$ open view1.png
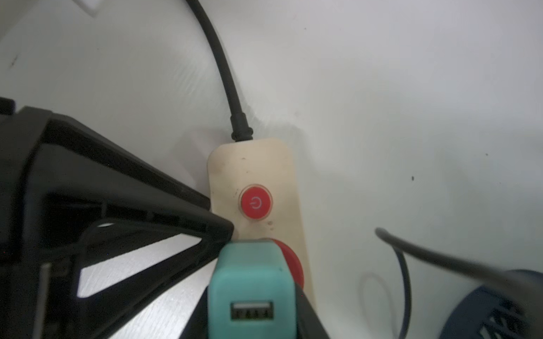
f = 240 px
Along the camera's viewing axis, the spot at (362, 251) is 5.9 inches out.
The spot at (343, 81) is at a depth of 6.2 inches.
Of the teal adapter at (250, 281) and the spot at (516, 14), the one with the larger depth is the spot at (516, 14).
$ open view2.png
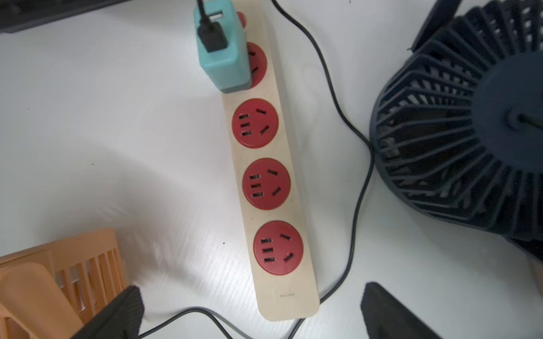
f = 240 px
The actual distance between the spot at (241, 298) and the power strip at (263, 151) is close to 4.8 inches.
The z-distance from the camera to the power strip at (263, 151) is 7.3 inches.
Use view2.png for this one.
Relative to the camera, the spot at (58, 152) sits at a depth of 9.1 inches.
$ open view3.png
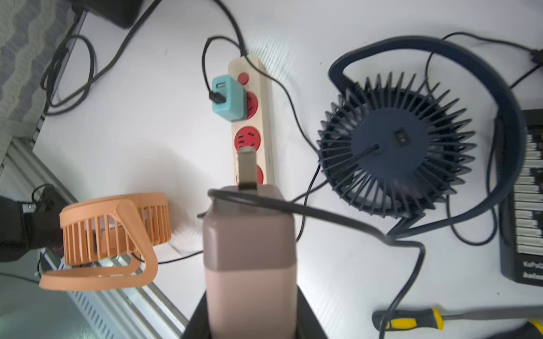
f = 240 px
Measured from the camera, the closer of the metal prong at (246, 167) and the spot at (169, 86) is the metal prong at (246, 167).
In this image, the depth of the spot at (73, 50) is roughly 19.4 inches.
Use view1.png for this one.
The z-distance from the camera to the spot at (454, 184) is 6.4 inches.
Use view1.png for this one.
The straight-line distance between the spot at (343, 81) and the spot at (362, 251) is 3.9 inches.
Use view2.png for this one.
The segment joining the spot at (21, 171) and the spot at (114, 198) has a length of 4.7 inches.
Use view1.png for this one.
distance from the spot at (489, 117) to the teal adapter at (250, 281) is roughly 7.5 inches
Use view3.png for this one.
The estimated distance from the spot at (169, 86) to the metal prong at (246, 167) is 14.9 inches.
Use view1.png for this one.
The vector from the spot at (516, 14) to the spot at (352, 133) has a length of 5.9 inches.
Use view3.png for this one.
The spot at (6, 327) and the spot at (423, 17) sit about 35.3 inches from each other.
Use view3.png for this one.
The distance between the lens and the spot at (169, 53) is 15.8 inches.
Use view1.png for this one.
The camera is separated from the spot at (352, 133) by 6.1 inches.
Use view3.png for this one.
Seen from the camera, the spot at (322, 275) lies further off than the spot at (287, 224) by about 8.9 inches.
